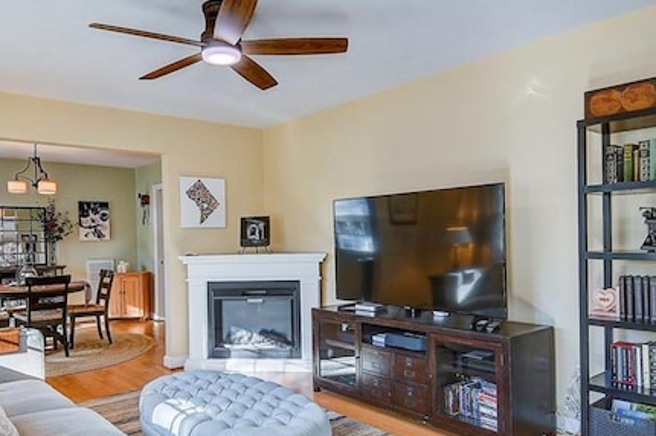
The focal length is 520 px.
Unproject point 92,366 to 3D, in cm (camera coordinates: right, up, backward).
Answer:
(-230, -145, -485)

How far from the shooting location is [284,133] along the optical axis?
17.8ft

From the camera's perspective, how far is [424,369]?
3.33 metres

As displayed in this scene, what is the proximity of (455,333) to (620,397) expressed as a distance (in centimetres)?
86

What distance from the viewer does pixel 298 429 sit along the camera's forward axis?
2.16 metres

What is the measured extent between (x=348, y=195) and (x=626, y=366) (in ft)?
8.33

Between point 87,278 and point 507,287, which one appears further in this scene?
point 87,278

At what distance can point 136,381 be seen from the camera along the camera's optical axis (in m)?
4.36

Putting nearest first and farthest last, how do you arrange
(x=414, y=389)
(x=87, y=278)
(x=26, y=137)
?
(x=414, y=389) → (x=26, y=137) → (x=87, y=278)

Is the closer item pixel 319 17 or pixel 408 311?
pixel 319 17

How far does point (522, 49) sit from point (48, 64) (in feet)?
10.3

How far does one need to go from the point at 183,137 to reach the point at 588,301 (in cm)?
376

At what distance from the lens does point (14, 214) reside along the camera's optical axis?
7.57 meters

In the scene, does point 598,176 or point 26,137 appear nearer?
point 598,176

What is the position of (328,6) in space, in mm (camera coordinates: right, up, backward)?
(-3, 1105, -2773)

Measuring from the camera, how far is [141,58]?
3392mm

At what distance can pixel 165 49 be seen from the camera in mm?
3253

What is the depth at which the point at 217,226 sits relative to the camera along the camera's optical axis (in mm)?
5288

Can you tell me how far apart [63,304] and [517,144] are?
4632 millimetres

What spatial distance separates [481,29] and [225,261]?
2954 mm

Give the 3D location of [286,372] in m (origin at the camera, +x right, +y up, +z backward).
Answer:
(-0.40, -1.45, -4.79)

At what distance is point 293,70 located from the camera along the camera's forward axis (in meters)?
3.79

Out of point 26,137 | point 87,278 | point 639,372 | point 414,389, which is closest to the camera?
point 639,372
